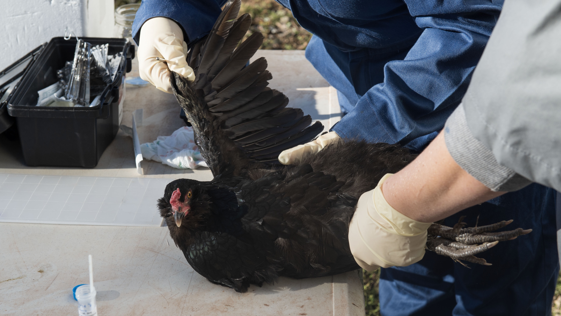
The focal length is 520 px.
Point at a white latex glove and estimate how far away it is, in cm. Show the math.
Position in the image: (385, 233)
Opposite edges: (358, 202), (413, 263)
Size in the image = √((413 − 358)² + (263 − 202)²) = 82 px
True size ≈ 10.7 cm
Depth = focal length × true size / size in the image = 520 × 10.7 / 82 = 67.9 cm
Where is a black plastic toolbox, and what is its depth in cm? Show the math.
Position in the image: (67, 122)
Opposite edges: (42, 165), (98, 38)
Size in the image = √((98 − 42)² + (165 − 38)²) = 139 px
True size ≈ 26.3 cm
Depth = focal length × true size / size in the image = 520 × 26.3 / 139 = 98.4 cm
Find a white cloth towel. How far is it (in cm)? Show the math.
Position in the image: (175, 150)
Opposite edges: (140, 147), (200, 152)
Size in the image = √((200 − 140)² + (152 − 147)²) = 60 px
True size ≈ 12.2 cm
Depth = focal length × true size / size in the image = 520 × 12.2 / 60 = 105.7 cm
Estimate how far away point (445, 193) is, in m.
0.533
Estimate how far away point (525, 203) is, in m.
0.900
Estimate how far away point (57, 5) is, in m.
1.280
